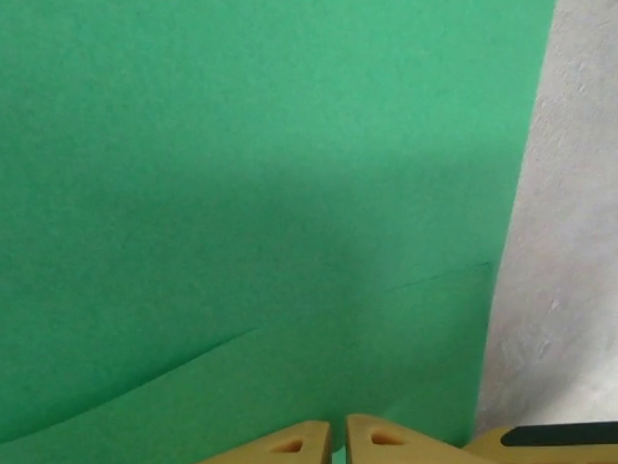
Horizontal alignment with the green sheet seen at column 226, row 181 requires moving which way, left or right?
Left
